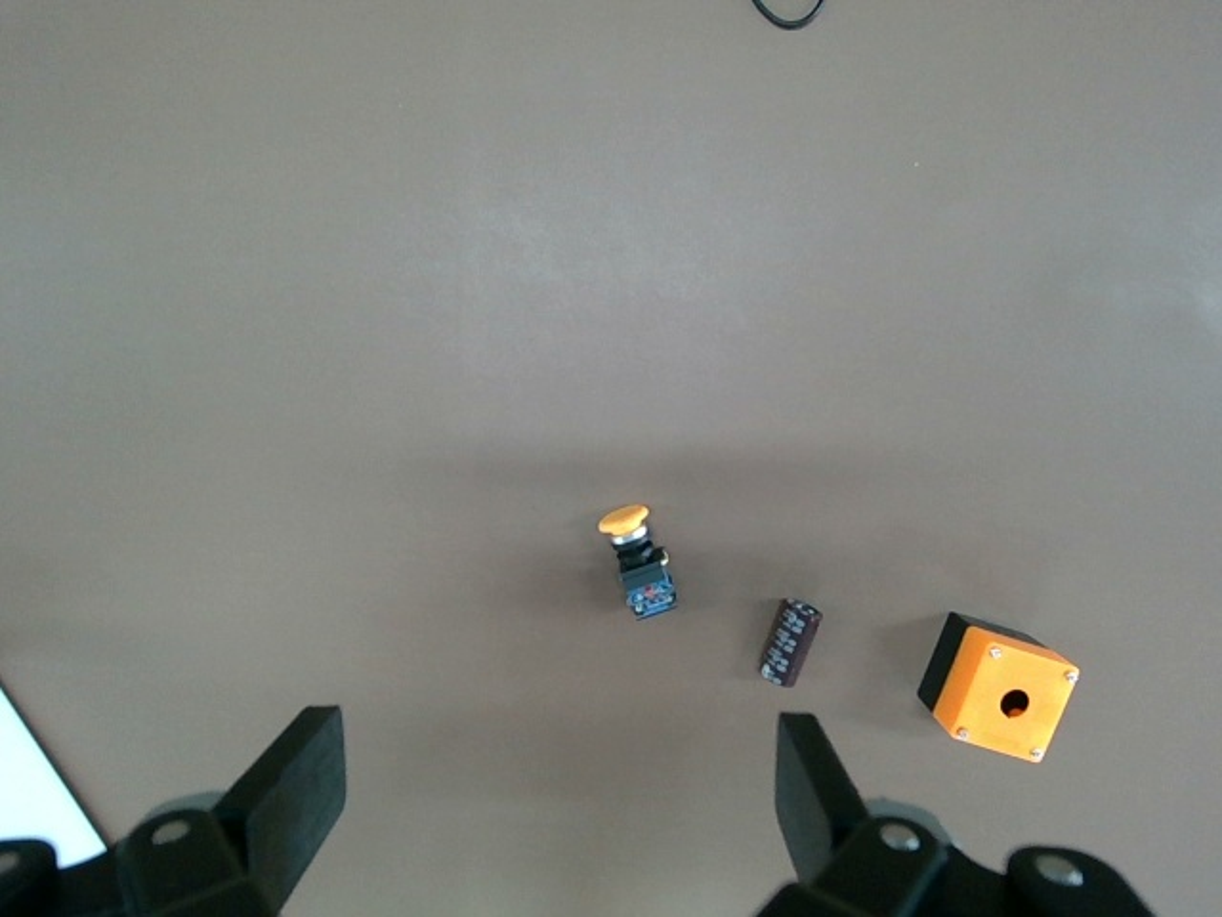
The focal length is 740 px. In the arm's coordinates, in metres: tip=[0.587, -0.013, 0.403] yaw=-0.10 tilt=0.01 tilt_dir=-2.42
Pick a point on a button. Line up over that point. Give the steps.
Button: at (638, 564)
Going straight down, the gripper lands at: (600, 474)
Gap right in the image ≈ 0.028 m
Gap up in the image ≈ -0.065 m
Image right, in the arm's axes = (cos(yaw), sin(yaw)) = (cos(-0.10), sin(-0.10)) = (0.995, -0.100)
Image up, in the arm's axes = (-sin(yaw), cos(yaw)) = (0.100, 0.995)
Move = gap right × image right + gap up × image up = 0.028 × (0.995, -0.100) + (-0.065) × (0.100, 0.995) = (0.021, -0.067) m
Goal = tip + move = (0.587, -0.013) + (0.021, -0.067) = (0.608, -0.080) m
Distance to move = √(0.021² + (-0.067)²) = 0.070 m
Lined up before moving (within 0.02 m)? 0.070 ≥ 0.02, so no
